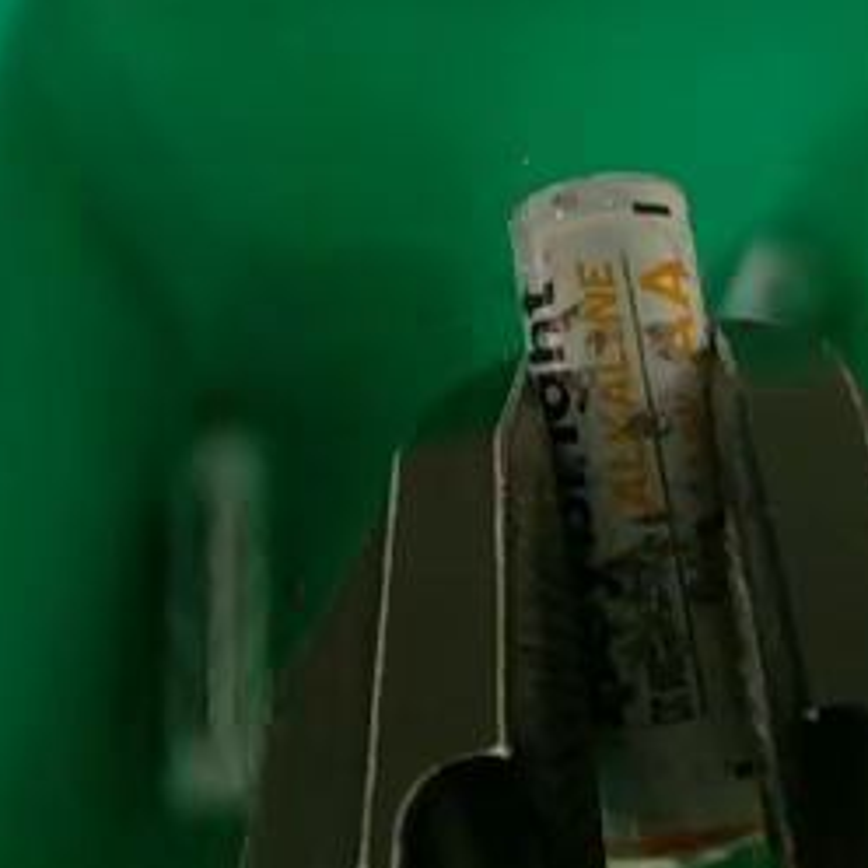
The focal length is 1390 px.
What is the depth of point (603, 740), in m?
0.084
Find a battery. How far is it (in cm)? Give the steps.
Position in the image: (603, 243)
Endpoints: (597, 176), (679, 853)
Size in the image = sqrt((679 - 597)^2 + (853 - 176)^2) = 682 px
Real size ≈ 4.6 cm
Distance from the camera = focal length * real size / size in the image = 1390 * 4.6 / 682 = 9.4 cm
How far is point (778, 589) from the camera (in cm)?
6.6
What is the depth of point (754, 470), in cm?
7.4
